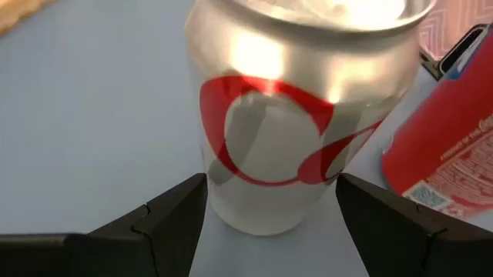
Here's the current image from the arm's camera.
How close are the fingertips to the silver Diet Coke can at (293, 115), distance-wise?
around 5.0 cm
